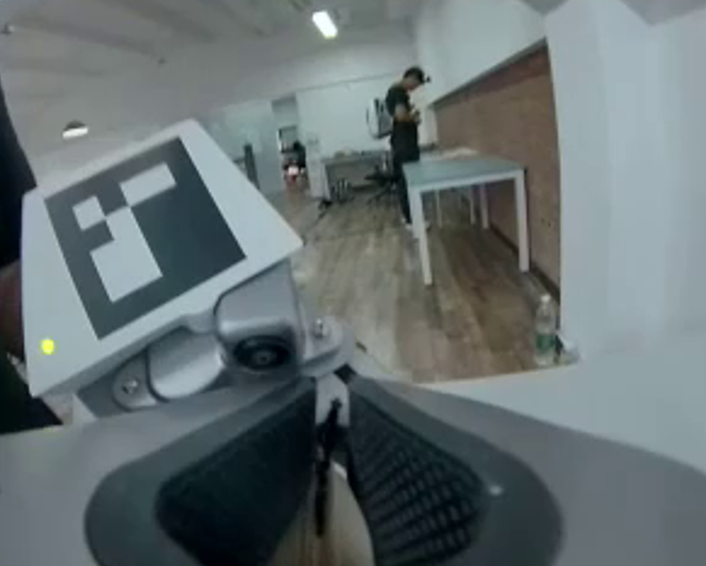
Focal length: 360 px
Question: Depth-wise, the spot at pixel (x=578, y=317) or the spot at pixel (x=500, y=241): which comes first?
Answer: The nearer one is the spot at pixel (x=578, y=317).

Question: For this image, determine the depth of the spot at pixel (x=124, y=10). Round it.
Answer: 11 feet from the camera.

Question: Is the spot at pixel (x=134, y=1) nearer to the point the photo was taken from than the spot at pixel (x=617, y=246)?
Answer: nope

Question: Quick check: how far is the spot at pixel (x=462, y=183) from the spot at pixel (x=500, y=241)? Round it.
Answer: 4 feet

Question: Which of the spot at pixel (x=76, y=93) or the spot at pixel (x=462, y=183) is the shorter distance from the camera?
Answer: The spot at pixel (x=462, y=183) is closest.

